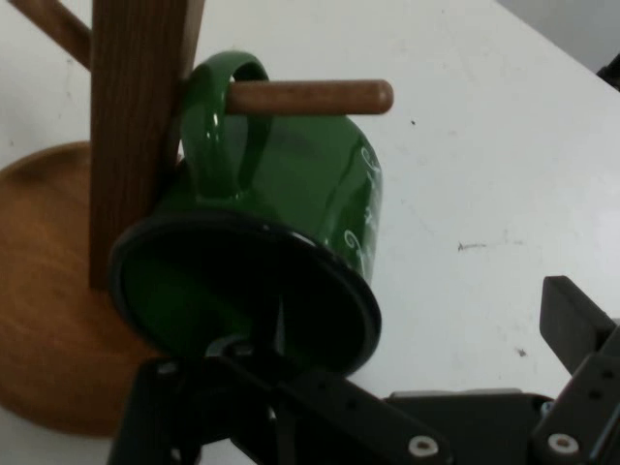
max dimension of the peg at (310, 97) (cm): 4.6
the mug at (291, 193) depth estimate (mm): 174
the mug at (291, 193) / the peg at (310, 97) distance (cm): 3.0
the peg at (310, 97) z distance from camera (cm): 15.8
